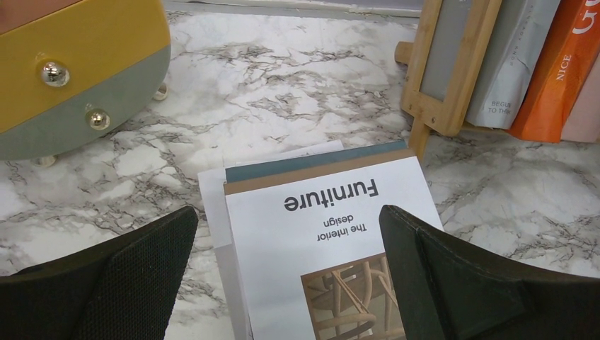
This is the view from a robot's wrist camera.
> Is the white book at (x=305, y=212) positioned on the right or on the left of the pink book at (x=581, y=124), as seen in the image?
left
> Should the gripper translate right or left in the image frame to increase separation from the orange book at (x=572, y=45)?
left
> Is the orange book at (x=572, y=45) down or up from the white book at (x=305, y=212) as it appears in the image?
up
